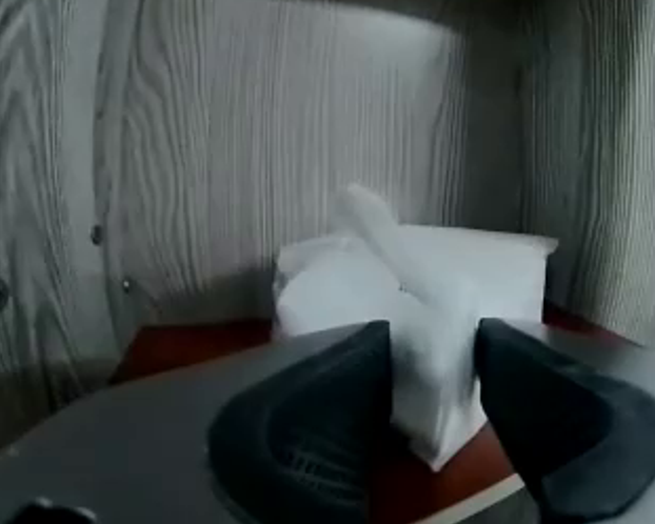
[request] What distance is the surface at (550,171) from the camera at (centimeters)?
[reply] Roughly 15.7 cm
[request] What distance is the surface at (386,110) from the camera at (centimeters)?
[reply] Roughly 16.2 cm
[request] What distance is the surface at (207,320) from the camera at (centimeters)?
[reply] Roughly 18.9 cm
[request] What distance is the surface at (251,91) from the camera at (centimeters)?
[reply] Roughly 15.0 cm
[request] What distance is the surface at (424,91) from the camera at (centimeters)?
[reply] Roughly 16.1 cm
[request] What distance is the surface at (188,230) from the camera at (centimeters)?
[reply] Roughly 16.9 cm
